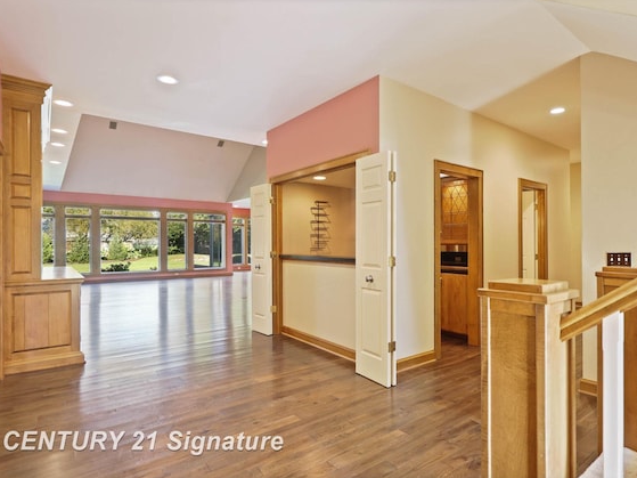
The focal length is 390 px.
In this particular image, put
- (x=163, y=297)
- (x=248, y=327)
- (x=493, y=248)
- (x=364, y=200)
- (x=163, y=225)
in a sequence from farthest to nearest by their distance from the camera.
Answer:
1. (x=163, y=225)
2. (x=163, y=297)
3. (x=248, y=327)
4. (x=493, y=248)
5. (x=364, y=200)

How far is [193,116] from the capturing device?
493 cm

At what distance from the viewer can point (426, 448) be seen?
2292 mm

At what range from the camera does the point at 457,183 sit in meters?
5.24

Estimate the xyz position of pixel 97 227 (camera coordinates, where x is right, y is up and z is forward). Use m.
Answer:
(-6.90, 0.36, 12.39)

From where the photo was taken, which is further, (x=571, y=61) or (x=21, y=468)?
(x=571, y=61)

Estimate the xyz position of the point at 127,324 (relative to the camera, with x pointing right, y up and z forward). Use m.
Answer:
(-2.83, -1.27, 5.86)

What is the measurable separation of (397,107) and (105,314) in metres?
5.88

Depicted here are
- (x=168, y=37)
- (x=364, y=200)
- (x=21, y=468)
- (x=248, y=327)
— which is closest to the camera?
(x=21, y=468)

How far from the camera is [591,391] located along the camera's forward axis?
3042mm

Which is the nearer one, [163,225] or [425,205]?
[425,205]

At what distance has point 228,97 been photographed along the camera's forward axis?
13.8 feet

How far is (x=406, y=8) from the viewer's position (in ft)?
8.27

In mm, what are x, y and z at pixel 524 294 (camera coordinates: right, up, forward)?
(621, -168, 1134)

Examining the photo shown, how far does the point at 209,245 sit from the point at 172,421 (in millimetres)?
12319

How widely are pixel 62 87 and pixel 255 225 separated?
255 centimetres

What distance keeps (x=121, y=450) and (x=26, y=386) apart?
5.57 feet

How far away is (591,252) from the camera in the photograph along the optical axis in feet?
9.92

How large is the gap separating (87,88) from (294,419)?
3.80 m

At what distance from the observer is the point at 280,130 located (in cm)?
508

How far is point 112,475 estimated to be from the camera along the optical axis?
2099 millimetres

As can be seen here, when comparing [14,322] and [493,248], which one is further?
[493,248]

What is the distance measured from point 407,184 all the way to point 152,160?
9521mm
